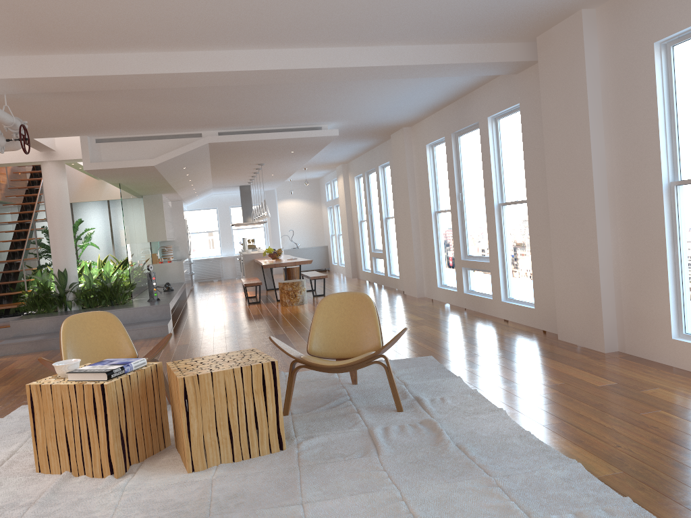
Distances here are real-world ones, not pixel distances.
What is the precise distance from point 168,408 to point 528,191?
403 centimetres

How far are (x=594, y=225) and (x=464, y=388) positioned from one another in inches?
70.9

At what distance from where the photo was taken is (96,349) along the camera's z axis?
15.3ft

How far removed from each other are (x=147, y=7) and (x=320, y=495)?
10.7 feet

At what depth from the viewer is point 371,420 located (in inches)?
147

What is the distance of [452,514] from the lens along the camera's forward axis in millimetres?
2483

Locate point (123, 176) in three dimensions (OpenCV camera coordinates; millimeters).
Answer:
(-3273, -1217, 8810)

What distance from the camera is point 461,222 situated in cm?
798

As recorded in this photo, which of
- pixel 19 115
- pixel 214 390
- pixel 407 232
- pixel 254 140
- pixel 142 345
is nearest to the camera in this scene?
pixel 214 390

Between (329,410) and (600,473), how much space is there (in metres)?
1.79

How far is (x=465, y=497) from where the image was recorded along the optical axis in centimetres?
262

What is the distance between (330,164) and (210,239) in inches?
225

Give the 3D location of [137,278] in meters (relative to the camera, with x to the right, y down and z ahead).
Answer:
(-3.67, 0.34, 10.54)

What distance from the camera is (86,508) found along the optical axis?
2852 millimetres

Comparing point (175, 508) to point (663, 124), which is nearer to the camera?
point (175, 508)

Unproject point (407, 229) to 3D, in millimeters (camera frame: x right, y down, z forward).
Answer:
(1011, -476, 9694)

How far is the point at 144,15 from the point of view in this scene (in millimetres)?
4112

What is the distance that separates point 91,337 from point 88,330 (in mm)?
68

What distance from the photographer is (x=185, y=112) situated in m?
6.90

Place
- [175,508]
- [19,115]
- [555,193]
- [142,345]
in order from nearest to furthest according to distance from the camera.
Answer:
[175,508] < [555,193] < [19,115] < [142,345]

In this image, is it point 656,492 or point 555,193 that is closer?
point 656,492

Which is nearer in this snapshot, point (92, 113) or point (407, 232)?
point (92, 113)

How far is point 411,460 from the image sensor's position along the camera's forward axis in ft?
10.1
